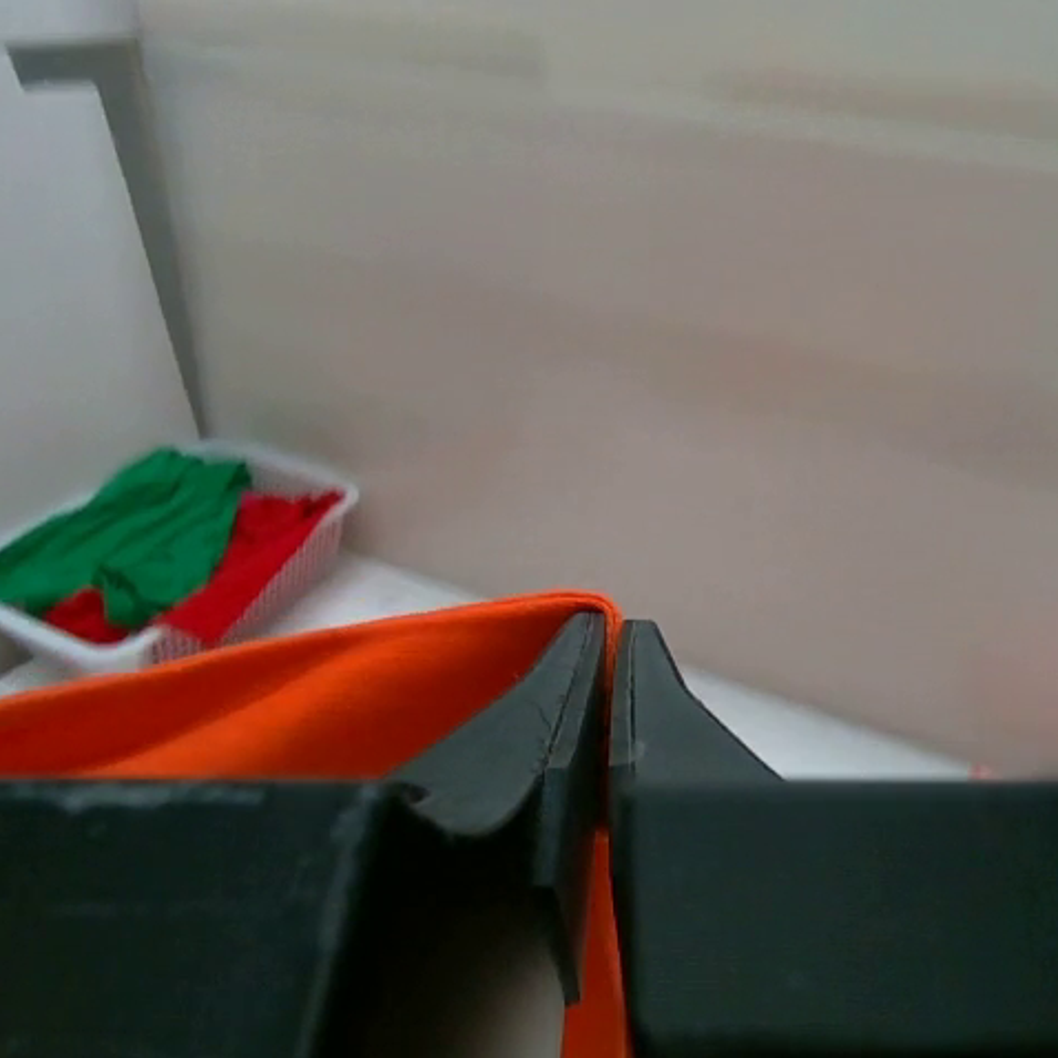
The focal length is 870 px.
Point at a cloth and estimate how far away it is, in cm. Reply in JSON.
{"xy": [144, 543], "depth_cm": 95.4}
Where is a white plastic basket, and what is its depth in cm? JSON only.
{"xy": [277, 474], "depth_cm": 103.9}
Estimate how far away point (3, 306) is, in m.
0.849
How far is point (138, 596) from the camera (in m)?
0.871
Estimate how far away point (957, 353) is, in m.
0.655
